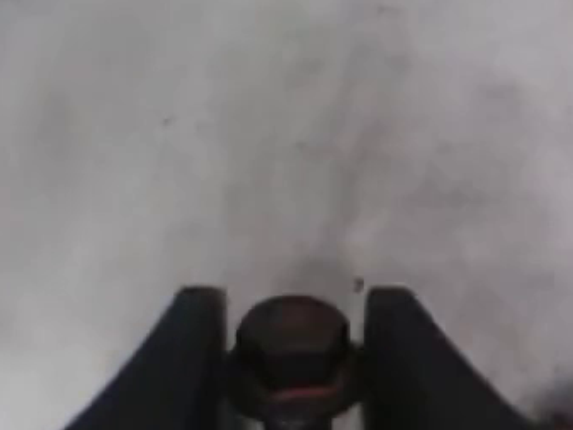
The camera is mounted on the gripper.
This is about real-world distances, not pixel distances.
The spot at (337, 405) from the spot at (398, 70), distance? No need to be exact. 6 centimetres
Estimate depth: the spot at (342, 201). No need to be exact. 14 centimetres
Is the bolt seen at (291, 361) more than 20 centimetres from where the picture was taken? no
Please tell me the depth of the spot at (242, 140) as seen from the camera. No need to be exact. 14 centimetres
